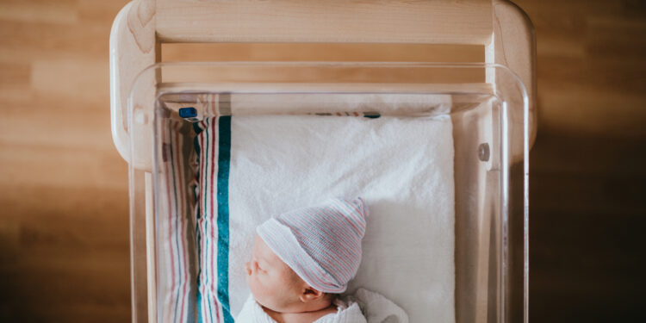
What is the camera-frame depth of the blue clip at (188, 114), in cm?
67.7
